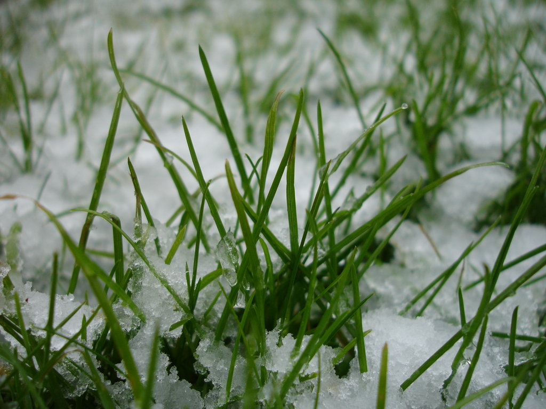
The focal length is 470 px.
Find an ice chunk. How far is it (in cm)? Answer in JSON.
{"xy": [229, 256], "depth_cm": 10.8}
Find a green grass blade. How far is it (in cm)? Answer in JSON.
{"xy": [265, 209], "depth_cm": 10.3}
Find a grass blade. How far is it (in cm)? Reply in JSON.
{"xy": [97, 186], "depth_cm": 11.9}
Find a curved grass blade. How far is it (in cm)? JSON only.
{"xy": [157, 142], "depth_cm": 12.4}
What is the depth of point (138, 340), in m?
0.109
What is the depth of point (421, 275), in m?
0.142
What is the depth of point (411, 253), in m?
0.154
